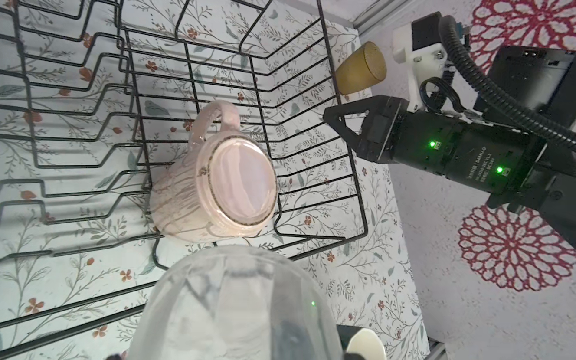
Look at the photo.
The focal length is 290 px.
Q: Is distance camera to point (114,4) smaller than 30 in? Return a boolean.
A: True
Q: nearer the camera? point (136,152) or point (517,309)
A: I'd say point (136,152).
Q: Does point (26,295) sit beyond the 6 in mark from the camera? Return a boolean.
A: True
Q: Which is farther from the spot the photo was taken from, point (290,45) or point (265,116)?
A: It would be point (290,45).
